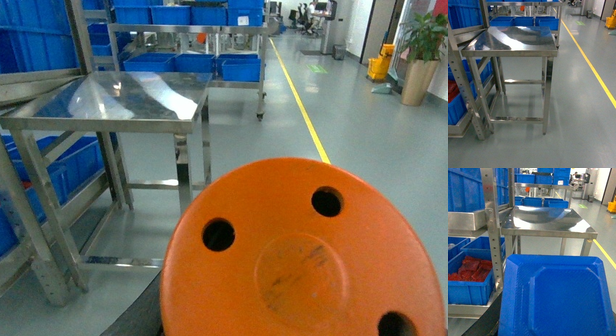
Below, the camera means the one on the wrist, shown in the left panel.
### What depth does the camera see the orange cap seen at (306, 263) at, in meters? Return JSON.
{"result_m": 0.069}

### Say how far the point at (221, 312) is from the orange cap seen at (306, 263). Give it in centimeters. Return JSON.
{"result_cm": 2.3}

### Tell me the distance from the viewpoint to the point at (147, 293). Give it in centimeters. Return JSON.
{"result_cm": 8.0}

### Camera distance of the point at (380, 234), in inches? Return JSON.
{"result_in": 2.8}

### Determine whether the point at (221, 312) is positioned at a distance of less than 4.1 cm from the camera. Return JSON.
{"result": false}

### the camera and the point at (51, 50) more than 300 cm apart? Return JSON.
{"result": false}

